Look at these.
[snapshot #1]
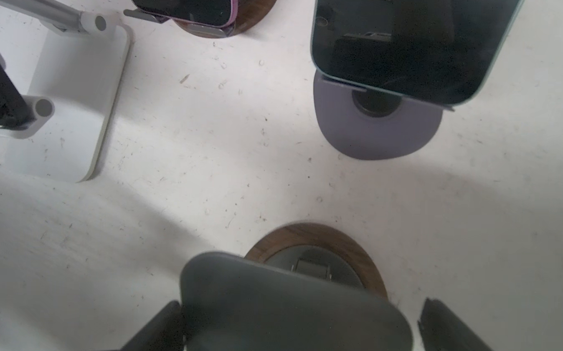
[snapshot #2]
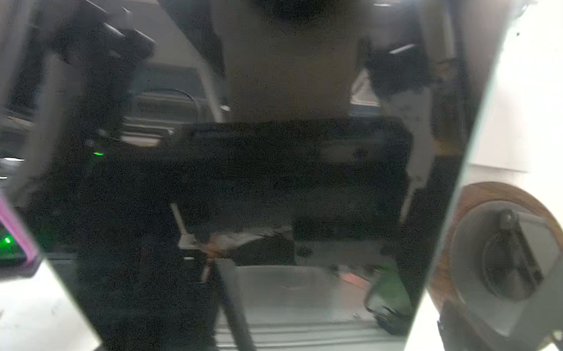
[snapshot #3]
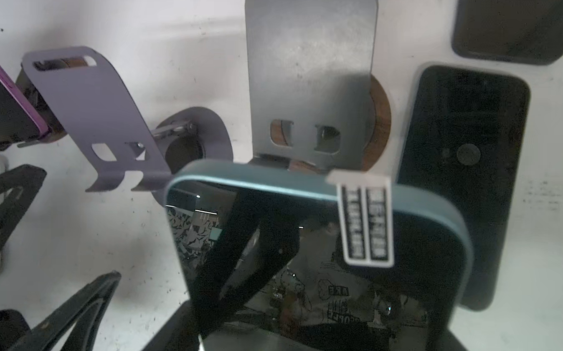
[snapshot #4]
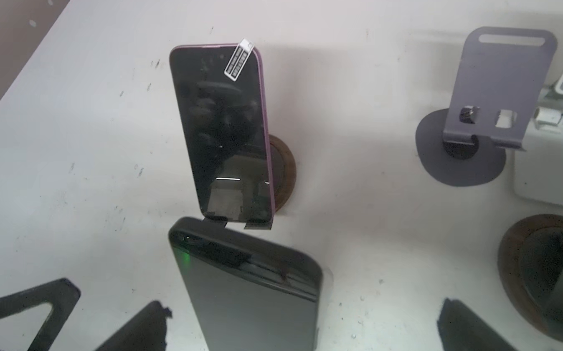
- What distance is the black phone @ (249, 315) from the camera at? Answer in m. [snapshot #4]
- About 0.149 m
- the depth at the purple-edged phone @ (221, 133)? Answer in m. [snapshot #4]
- About 0.232 m
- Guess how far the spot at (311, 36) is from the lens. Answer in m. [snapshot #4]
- About 0.363 m
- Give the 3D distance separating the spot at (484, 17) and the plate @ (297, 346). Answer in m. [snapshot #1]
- About 0.117 m
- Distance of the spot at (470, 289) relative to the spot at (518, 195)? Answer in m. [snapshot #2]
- About 0.064 m
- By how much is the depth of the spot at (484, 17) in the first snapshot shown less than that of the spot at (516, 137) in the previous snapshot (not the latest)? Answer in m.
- 0.083 m
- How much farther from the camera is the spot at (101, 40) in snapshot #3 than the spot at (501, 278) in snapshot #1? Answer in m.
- 0.146 m
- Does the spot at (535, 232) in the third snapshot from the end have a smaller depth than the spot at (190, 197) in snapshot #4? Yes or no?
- Yes
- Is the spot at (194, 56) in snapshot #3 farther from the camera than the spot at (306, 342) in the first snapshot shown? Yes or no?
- Yes
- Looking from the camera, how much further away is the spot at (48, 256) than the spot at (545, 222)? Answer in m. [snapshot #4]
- About 0.110 m
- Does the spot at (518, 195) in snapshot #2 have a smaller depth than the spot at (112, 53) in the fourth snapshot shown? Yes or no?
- Yes
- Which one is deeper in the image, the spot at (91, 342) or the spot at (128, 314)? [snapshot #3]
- The spot at (128, 314)
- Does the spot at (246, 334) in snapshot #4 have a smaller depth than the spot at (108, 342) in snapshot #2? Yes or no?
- No
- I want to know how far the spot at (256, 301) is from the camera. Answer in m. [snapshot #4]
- About 0.137 m
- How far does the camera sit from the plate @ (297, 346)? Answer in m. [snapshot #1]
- About 0.083 m
